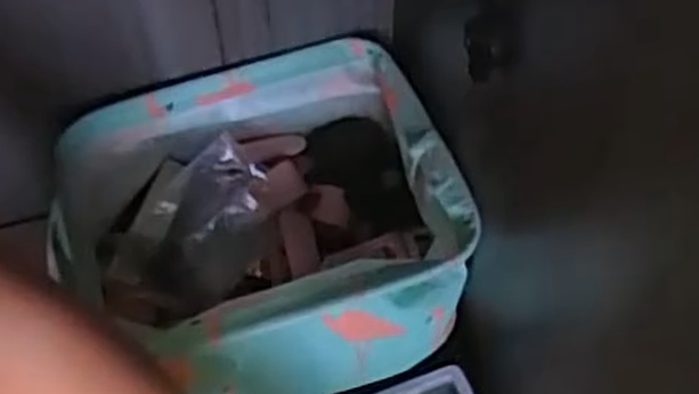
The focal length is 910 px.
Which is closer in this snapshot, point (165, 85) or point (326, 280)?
point (326, 280)

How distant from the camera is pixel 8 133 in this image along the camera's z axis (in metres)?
0.50

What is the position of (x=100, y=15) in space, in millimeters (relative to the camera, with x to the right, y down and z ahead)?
(-133, -97, 484)

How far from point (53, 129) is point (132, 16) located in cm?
8.0

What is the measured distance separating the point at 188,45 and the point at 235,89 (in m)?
0.04

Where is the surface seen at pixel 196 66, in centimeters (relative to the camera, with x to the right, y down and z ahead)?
(-8.9, -7.6, 52.5)

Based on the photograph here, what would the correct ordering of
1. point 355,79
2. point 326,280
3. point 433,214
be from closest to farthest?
point 326,280 → point 433,214 → point 355,79

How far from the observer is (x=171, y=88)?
1.705 feet

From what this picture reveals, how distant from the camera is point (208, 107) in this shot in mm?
527

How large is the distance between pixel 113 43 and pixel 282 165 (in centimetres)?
11.9

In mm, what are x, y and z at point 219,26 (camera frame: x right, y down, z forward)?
(-74, -96, 513)

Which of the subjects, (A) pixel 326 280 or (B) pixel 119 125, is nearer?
(A) pixel 326 280

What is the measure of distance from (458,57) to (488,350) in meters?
0.18

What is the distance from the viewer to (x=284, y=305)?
440 millimetres

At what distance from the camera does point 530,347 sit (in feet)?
1.69

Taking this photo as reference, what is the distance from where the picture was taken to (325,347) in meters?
0.48

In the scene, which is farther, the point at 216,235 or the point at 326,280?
the point at 216,235

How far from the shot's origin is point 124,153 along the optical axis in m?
0.53

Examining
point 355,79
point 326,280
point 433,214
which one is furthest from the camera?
point 355,79

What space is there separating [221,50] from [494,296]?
0.21m

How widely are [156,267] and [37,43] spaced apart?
13.6cm

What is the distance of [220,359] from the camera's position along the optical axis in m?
0.45

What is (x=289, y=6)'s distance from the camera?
517mm
